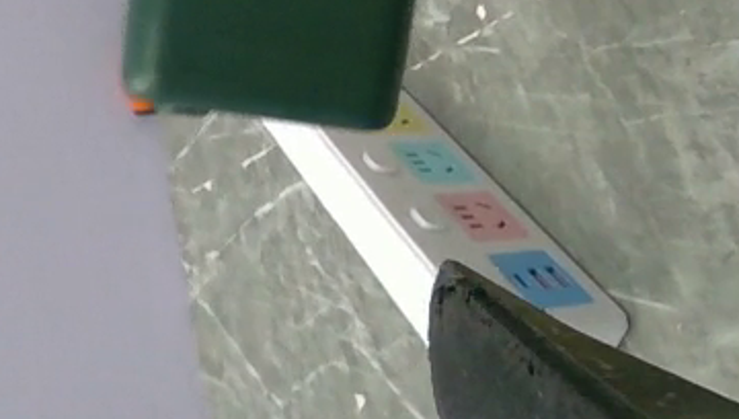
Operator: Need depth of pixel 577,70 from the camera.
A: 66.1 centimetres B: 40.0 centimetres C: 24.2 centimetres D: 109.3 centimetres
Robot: B: 40.0 centimetres
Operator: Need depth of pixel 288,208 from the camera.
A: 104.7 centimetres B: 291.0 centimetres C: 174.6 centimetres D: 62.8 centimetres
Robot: D: 62.8 centimetres
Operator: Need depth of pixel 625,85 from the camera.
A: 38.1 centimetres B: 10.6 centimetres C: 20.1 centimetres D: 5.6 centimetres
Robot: A: 38.1 centimetres
